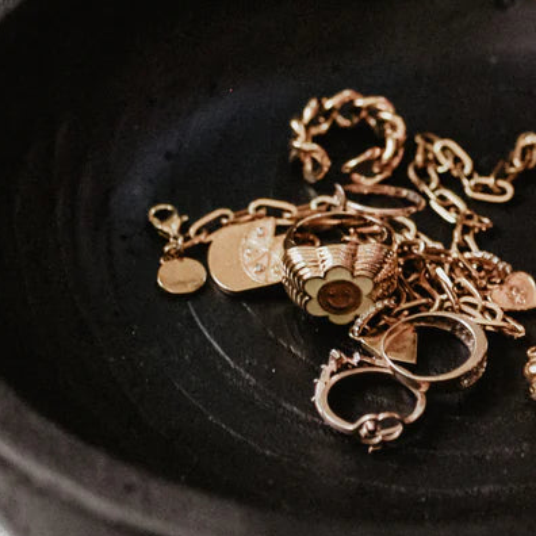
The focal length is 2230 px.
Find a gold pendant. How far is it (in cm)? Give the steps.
Position in the image: (245, 256)
Opposite edges: (217, 284), (275, 221)
Apparent span = sqrt((275 - 217)**2 + (284 - 221)**2) = 86 px
Actual span ~ 1.6 cm
Distance = focal length * actual span / apparent span = 2230 * 1.6 / 86 = 41.5 cm
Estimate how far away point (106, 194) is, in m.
0.421
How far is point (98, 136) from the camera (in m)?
0.427
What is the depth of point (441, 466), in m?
0.379
